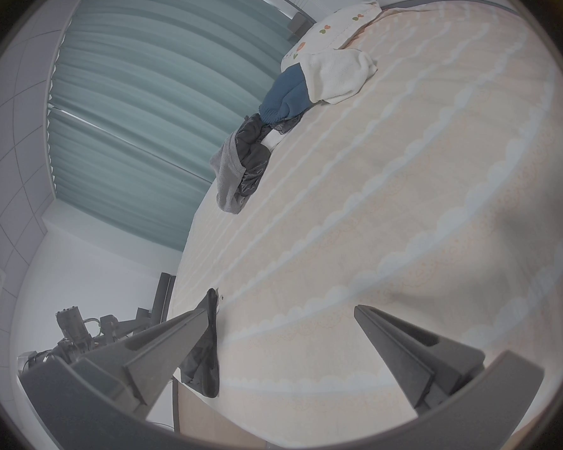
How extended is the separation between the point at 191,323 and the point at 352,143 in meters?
0.248

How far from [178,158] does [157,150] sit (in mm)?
240

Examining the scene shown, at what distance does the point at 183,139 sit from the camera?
1.307m

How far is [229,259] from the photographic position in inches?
14.88

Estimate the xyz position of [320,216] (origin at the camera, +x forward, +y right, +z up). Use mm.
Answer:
(197, 48, 10)

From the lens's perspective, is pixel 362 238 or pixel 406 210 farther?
pixel 362 238

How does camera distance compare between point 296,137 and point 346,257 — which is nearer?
point 346,257

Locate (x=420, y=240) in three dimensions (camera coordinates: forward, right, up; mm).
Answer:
(102, 105, -11)

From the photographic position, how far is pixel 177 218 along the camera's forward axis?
2.002 meters

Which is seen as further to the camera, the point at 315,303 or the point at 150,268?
the point at 150,268

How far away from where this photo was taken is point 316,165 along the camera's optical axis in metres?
0.244

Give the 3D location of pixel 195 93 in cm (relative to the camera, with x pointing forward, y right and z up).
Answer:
(104.4, -71.5, 110.7)

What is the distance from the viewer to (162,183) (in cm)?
158.7

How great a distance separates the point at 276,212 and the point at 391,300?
0.217 metres

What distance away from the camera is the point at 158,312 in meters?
1.826

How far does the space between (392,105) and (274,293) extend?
0.293 metres

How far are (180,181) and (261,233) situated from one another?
1792 millimetres

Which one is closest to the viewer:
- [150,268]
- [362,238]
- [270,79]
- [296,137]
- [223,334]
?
[362,238]

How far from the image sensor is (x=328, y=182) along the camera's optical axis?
8.18 inches

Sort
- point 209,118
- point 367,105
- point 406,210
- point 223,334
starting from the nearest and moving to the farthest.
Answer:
point 406,210, point 367,105, point 223,334, point 209,118

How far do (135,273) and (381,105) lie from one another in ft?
10.444

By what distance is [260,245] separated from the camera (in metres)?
0.283

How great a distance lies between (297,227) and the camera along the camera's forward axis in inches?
8.80
